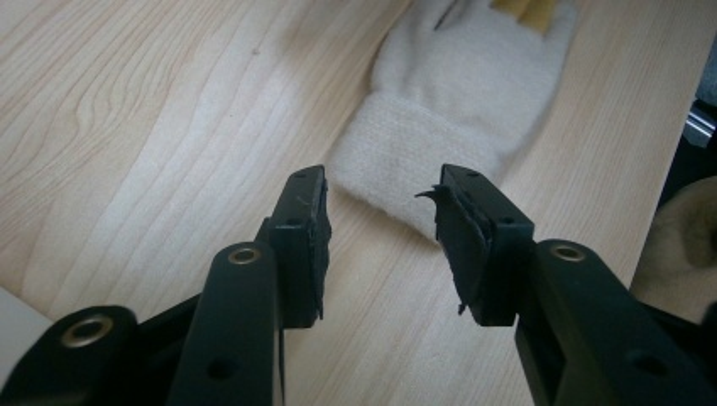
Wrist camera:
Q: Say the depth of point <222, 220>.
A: Approx. 0.172 m
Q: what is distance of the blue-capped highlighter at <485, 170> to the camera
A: Not in view
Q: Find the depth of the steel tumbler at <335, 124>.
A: Not in frame
